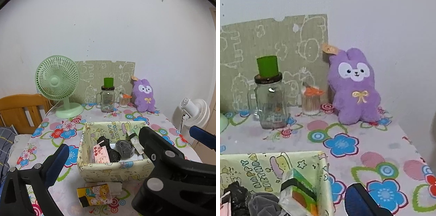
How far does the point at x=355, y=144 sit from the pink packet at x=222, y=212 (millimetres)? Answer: ~335 mm
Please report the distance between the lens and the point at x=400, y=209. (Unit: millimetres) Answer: ~326 mm
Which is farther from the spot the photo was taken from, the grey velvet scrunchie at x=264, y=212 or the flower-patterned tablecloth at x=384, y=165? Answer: the flower-patterned tablecloth
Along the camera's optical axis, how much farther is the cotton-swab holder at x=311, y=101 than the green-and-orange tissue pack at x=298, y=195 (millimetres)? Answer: ~361 mm
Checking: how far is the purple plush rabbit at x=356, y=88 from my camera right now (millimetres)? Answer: ~576 mm
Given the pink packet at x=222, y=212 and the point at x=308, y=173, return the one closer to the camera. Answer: the pink packet at x=222, y=212
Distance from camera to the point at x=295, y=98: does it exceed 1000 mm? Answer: no
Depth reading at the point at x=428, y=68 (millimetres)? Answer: ~736 mm
